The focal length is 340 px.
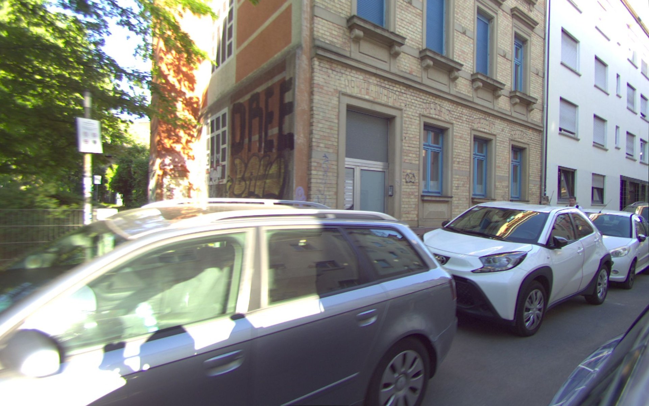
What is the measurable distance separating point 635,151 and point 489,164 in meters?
16.3

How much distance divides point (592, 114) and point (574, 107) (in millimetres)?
1650

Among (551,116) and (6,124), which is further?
(551,116)

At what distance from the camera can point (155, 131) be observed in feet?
39.1

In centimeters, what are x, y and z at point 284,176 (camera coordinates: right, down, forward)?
(-72, -43, 677)

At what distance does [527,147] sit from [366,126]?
7539 mm

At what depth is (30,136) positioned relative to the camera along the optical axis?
632 centimetres

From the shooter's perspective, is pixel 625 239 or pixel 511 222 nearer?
pixel 511 222

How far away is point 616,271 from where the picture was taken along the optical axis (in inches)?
247

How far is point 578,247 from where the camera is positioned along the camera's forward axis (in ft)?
15.3

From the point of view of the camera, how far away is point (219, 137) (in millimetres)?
10116

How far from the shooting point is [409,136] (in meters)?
8.07

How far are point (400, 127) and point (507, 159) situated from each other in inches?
203

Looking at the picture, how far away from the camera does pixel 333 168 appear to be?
22.3 feet

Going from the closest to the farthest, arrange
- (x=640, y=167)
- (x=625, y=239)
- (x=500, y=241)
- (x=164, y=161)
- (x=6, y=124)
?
(x=500, y=241), (x=6, y=124), (x=625, y=239), (x=164, y=161), (x=640, y=167)

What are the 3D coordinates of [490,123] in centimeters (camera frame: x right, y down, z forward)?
(522, -224, 1028)

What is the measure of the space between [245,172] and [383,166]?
3407 mm

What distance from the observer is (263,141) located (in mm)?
7630

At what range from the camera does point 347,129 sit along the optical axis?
23.0ft

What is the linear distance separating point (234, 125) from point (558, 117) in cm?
1242

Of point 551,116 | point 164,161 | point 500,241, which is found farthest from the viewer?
point 551,116

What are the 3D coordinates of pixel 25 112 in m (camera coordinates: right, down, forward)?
(-5.34, -1.52, 6.08)

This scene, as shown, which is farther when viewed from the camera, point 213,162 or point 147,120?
point 213,162
